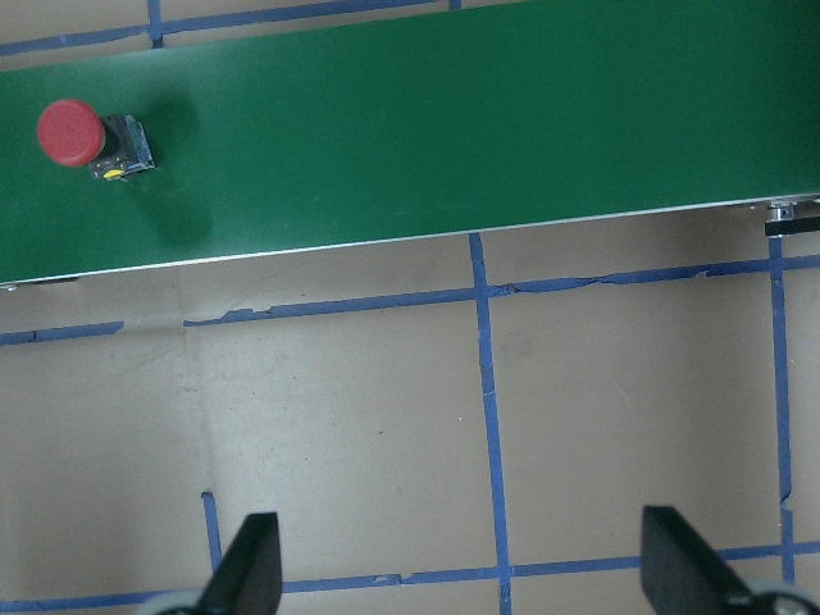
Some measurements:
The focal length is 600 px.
Where does the red-capped button sit laterally compared with the fingertips? A rough figure will do.
Answer:
About 9 inches to the left, I think.
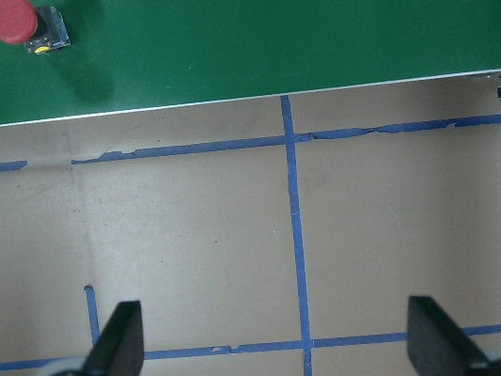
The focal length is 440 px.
Where does the red button sit laterally compared with the fingertips? A rough figure will do.
Answer:
About 8 inches to the left, I think.
